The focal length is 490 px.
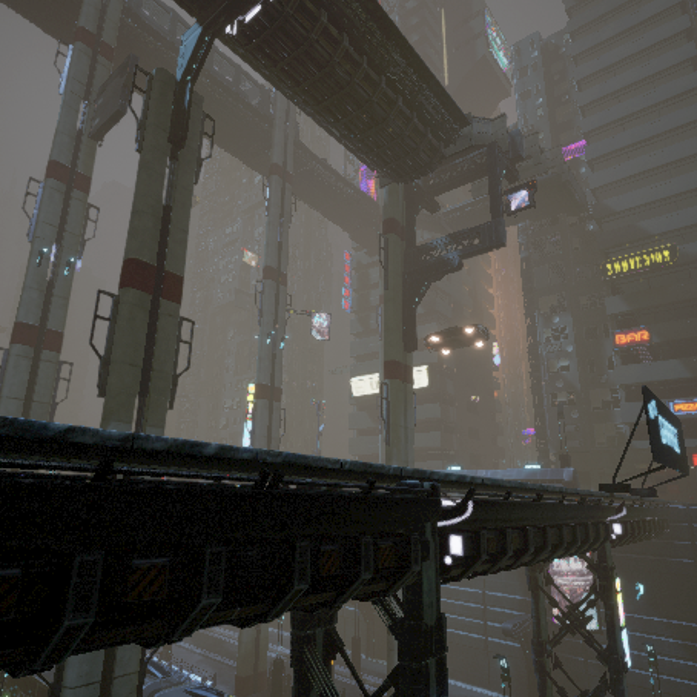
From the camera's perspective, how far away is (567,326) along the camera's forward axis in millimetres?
46155

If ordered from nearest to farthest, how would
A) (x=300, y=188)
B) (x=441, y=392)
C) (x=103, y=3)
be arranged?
(x=103, y=3) → (x=300, y=188) → (x=441, y=392)

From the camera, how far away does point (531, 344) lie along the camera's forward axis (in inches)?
1937

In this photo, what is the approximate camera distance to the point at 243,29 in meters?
18.0

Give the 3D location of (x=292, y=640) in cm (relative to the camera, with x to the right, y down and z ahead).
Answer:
(-117, 594, 978)

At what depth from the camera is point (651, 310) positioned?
136 ft

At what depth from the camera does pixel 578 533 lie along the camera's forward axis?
1492 centimetres

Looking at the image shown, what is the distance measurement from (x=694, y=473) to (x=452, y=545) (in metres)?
38.6

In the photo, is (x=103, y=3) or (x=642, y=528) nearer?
(x=642, y=528)

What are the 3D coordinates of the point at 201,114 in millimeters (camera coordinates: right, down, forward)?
(-5988, -9418, 19558)

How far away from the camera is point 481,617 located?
1325 inches

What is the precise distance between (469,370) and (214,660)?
131 ft

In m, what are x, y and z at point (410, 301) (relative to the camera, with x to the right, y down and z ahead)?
(3.48, -2.70, 29.12)

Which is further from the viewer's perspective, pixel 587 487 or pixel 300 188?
pixel 300 188

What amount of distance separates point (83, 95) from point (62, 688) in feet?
92.8

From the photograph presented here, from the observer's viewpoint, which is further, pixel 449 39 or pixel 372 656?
pixel 449 39

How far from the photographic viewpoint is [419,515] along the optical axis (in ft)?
26.4

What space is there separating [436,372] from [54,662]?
2070 inches

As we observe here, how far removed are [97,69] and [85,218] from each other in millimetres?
9264

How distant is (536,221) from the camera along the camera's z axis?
166ft

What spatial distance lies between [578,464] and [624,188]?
2432cm

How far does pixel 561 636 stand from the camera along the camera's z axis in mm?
19039

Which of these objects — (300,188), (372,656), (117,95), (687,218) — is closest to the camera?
(117,95)
